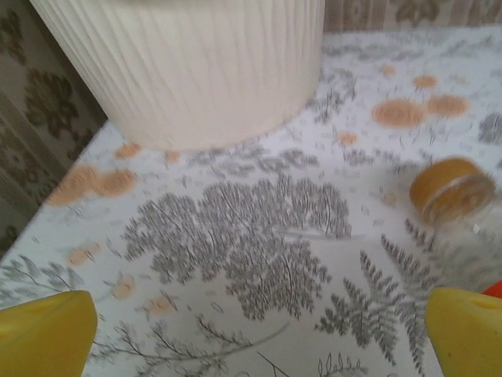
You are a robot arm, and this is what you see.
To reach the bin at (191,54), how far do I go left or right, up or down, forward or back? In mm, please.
left 42, up 53, forward 153
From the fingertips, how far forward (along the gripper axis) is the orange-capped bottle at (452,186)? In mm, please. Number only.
86
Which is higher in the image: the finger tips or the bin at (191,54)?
the bin at (191,54)
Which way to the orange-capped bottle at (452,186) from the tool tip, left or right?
right
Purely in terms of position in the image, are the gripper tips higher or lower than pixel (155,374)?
higher
